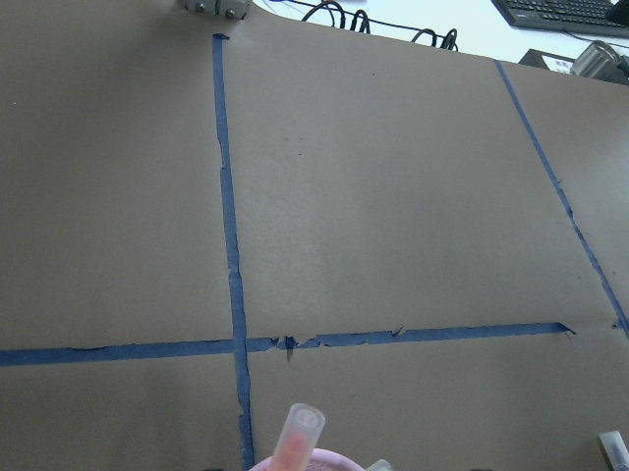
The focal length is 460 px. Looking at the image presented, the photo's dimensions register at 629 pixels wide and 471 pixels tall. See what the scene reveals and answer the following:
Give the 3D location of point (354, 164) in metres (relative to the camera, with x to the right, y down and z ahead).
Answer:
(0.039, -0.074, 0.459)

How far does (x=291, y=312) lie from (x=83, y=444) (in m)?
0.160

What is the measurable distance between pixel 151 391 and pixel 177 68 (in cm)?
31.0

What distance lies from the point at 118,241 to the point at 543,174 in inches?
18.86

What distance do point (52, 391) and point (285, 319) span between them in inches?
6.22

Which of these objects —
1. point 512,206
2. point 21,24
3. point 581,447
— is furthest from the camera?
point 512,206

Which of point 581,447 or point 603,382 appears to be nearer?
point 581,447

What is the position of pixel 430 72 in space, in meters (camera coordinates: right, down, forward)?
(0.149, -0.214, 0.587)

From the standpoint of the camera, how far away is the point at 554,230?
50.5 centimetres

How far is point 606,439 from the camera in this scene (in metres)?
0.382

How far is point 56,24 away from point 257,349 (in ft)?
1.189

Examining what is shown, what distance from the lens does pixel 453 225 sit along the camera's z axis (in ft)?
1.504

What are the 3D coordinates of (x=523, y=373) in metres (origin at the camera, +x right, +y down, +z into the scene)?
(0.179, 0.117, 0.393)

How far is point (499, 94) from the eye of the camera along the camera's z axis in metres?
0.612

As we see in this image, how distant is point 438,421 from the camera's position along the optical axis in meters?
0.346

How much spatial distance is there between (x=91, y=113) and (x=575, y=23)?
1.067 meters

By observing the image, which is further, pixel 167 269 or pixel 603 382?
pixel 603 382

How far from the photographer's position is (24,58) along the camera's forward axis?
1.305ft

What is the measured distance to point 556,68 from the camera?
77.7cm

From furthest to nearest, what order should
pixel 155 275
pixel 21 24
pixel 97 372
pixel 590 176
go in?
1. pixel 590 176
2. pixel 21 24
3. pixel 155 275
4. pixel 97 372

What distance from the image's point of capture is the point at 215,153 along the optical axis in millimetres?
411

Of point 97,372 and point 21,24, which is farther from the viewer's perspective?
point 21,24

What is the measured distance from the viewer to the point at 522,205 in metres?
0.508
